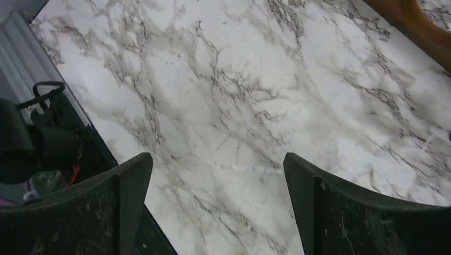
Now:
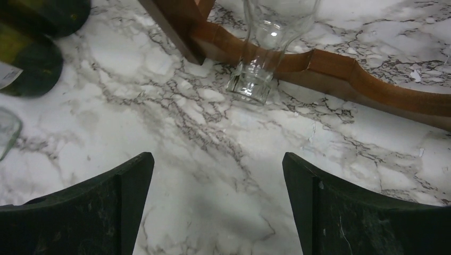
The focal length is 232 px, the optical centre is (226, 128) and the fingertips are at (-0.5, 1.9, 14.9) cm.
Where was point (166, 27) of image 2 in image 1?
out of view
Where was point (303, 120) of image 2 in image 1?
[354, 27]
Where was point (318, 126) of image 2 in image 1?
[362, 35]
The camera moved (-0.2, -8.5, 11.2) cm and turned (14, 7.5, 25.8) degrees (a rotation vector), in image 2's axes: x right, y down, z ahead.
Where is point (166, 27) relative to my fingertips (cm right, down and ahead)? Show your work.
Match in image 1: out of view, so can't triangulate
Estimated depth ≈ 16.2 cm
Right of the camera = (x - centre x) × depth / focal length = (166 - 226) × 16.2 / 232 = -4.2 cm
Down from the camera = (y - centre y) × depth / focal length = (27 - 128) × 16.2 / 232 = -7.1 cm
Offset = (right, down, depth) - fingertips = (-4.2, -7.1, 16.2) - (-0.5, 1.9, 14.9) = (-3.7, -9.0, 1.3) cm
Is that point where the fingertips would close? no
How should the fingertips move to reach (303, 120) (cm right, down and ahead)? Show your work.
Match in image 1: (354, 27)
Lens distortion: small
Corrected for the turn = (354, 27) rotated by (-14, -7.5, -25.8) degrees = (272, 58)
Shift in y = 58 - 120 = -62 px
Pixels from centre = 58 - 128 = -70 px
Depth = (focal length × move down - pixels from centre × move ahead) / shift = (232 × (-8.5) - (-70) × 11.2) / (-62) = (-1972 - (-784)) / (-62) = -1188 / (-62) = 19.2 cm
Right of the camera = (x - centre x) × depth / focal length = (303 - 226) × 19.2 / 232 = 6.4 cm
Down from the camera = (y - centre y) × depth / focal length = (120 - 128) × 19.2 / 232 = -0.7 cm
Offset = (right, down, depth) - fingertips = (6.4, -0.7, 19.2) - (-0.5, 1.9, 14.9) = (6.9, -2.6, 4.3) cm
Is that point where the fingertips would close? no
